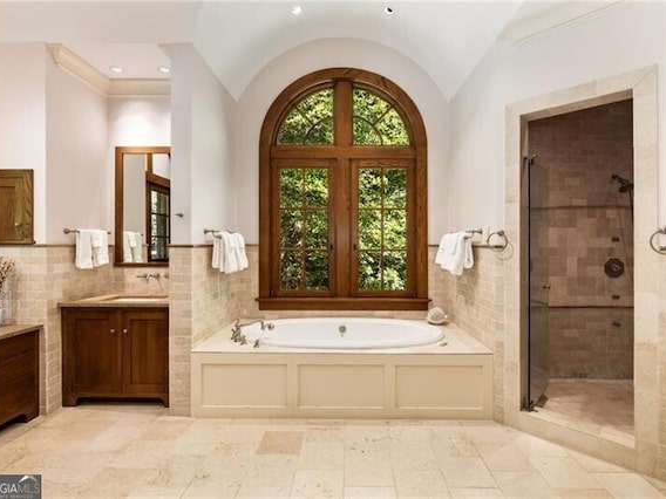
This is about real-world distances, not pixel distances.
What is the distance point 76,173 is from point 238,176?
139 cm

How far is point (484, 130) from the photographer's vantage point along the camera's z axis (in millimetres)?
3427

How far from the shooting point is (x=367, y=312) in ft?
14.4

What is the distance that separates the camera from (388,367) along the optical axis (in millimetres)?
3243

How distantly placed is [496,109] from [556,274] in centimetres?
182

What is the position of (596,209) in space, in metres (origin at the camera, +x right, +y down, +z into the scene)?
(2.50, -0.38, 4.11)

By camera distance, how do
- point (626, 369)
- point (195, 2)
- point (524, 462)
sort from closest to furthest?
point (524, 462) → point (195, 2) → point (626, 369)

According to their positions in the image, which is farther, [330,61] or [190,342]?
[330,61]

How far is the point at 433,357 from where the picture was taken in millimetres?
3227

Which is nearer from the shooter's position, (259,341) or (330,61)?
(259,341)

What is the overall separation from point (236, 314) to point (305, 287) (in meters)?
0.73

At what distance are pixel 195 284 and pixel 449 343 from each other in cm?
203

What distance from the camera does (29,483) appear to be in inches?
95.4

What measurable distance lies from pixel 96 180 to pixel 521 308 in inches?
147

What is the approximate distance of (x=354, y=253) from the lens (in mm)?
4461

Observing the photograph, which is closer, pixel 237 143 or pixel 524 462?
pixel 524 462

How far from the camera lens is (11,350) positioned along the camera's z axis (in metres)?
3.08

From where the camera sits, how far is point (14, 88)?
336 centimetres

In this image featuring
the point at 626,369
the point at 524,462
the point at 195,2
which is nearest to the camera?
the point at 524,462

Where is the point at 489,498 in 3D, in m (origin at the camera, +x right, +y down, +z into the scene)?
(0.79, 1.26, 2.21)

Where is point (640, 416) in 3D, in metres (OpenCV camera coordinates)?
(1.76, 0.96, 2.48)

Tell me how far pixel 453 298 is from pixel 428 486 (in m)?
2.13

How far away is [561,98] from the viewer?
111 inches
